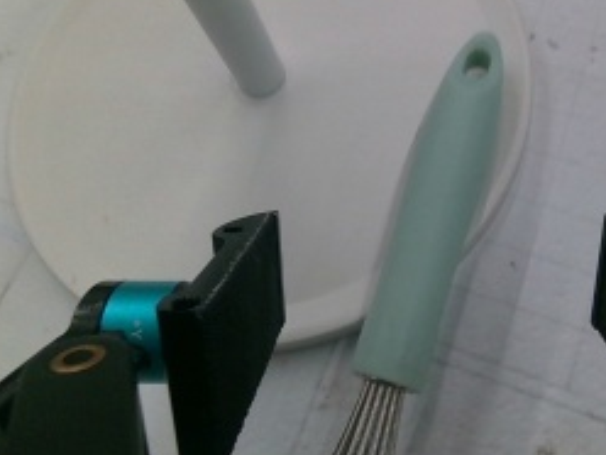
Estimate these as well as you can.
Is the separation between point (565, 343) and the camera under 7 cm? Answer in JSON. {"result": false}
Is the separation between point (401, 270) and the camera under 24 cm? Answer in JSON. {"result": true}
Is the separation between point (230, 192) and the camera under 50 cm? Answer in JSON. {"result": true}
Is the separation between point (196, 74) and the camera under 40 cm? Answer in JSON. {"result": true}
Is the separation between the whisk at (426, 248) and the camera under 23 cm? Answer in JSON. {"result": true}
Is the separation between point (367, 453) and the camera under 10 cm? Answer in JSON. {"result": false}
Can you measure point (372, 258) to the whisk at (426, 248) in centimeters? No need to be exact. Answer in JSON. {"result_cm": 3}
Give me the direct distance from point (196, 74) to point (401, 270). [centimeters] No need to be exact. Answer in JSON. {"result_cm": 12}
